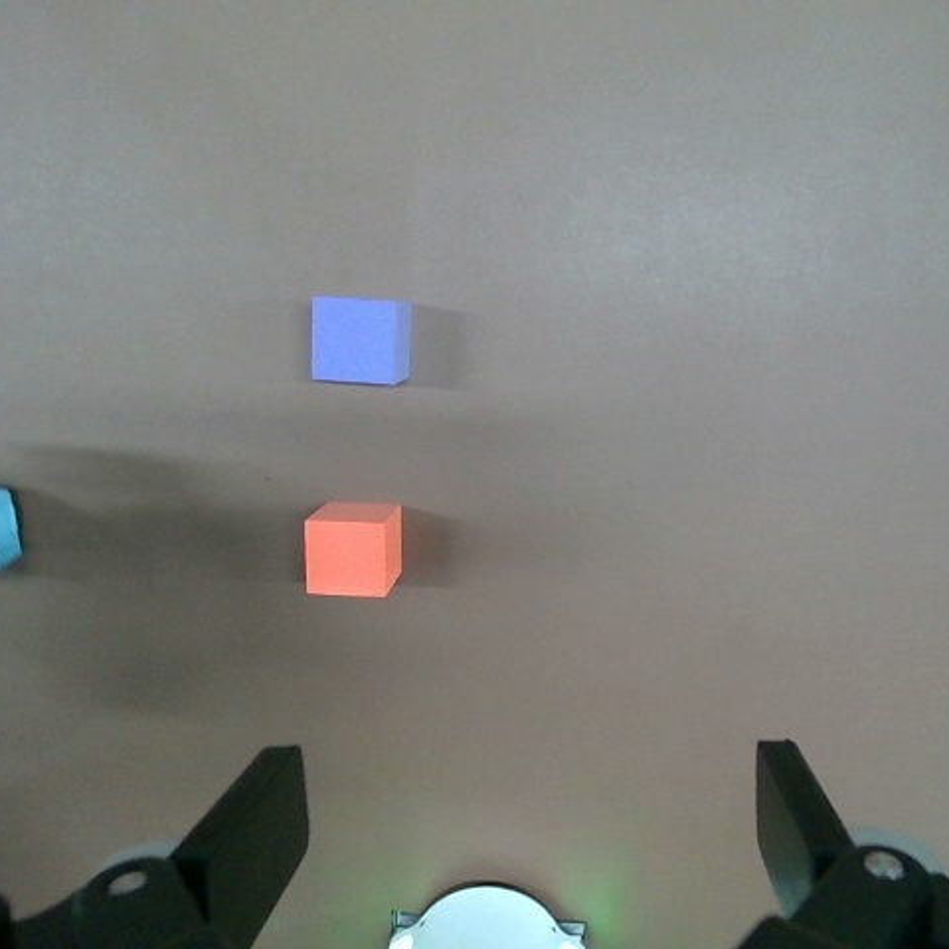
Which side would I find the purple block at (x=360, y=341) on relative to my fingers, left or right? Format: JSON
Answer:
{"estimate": "left"}
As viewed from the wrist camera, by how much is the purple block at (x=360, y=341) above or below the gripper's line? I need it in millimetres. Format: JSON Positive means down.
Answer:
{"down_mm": -113}
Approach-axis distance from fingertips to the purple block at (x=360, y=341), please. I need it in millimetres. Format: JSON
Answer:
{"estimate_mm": 407}
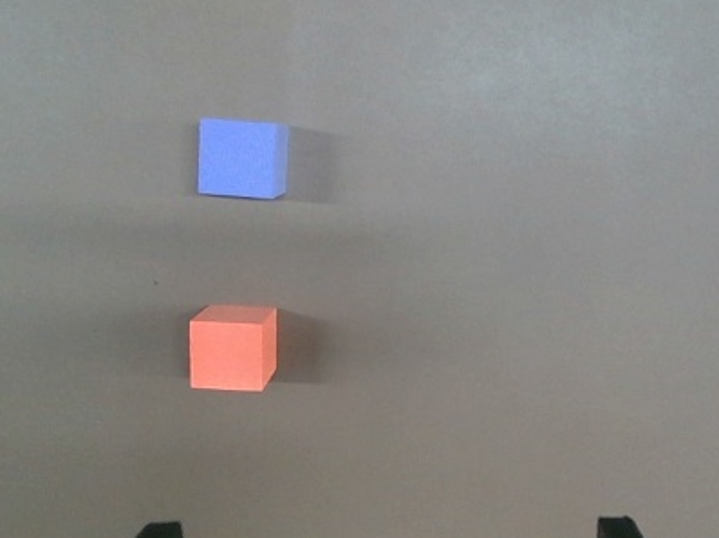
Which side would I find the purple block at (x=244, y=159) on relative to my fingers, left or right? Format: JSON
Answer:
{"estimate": "left"}
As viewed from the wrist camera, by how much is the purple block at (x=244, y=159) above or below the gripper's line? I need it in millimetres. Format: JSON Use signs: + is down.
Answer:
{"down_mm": -107}
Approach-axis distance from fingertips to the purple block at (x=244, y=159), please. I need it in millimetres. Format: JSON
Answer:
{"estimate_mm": 412}
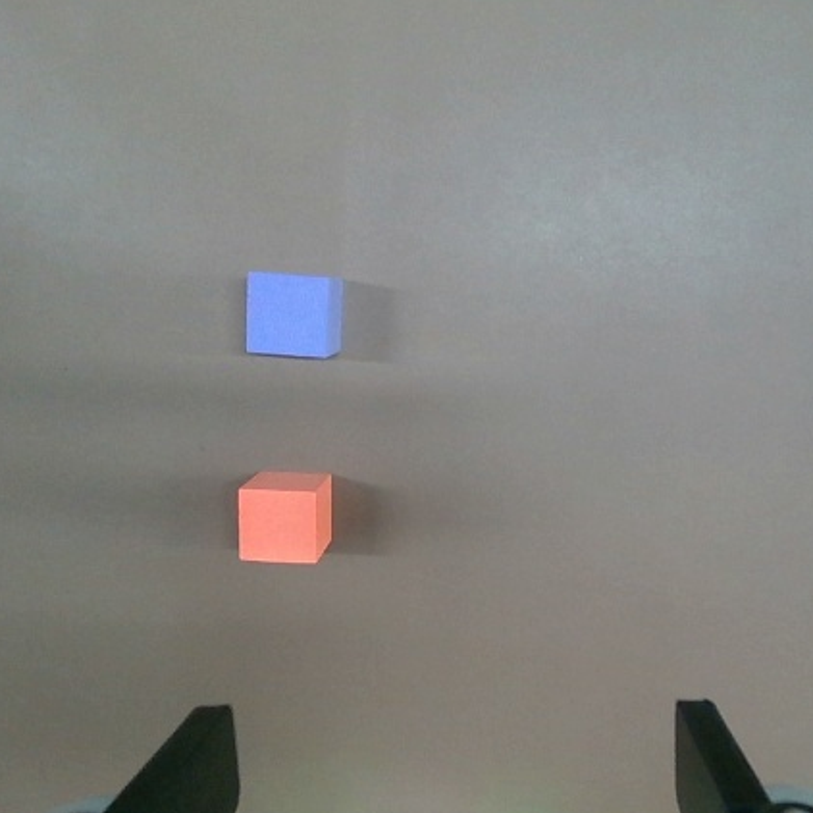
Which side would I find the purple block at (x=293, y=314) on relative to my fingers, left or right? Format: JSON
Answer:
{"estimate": "left"}
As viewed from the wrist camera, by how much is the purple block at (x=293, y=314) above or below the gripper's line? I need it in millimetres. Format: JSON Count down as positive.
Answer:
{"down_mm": -110}
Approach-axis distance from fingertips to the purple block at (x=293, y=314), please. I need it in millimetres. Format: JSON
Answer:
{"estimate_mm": 410}
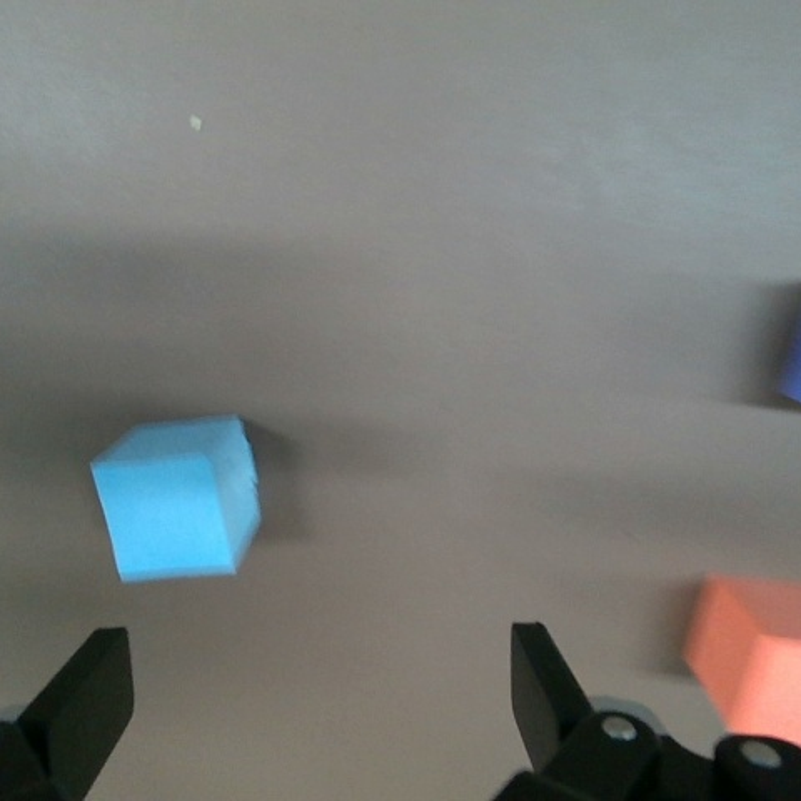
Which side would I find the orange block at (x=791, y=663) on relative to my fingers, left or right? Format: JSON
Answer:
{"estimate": "right"}
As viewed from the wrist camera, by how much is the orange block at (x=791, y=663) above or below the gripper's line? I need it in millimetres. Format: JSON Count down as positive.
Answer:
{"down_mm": 80}
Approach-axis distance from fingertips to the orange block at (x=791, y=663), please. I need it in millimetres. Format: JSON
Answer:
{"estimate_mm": 130}
